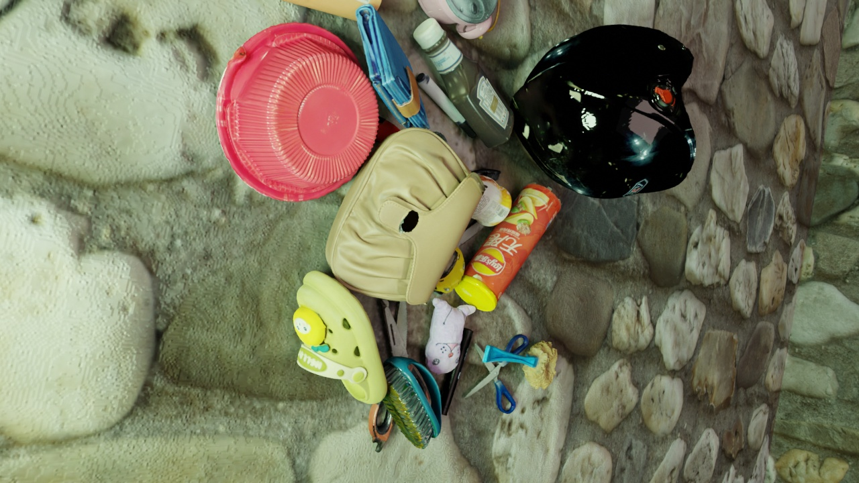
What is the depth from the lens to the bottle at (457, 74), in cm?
84.1
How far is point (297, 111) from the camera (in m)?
0.62
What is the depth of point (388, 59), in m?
0.69
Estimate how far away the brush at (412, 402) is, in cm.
81.3
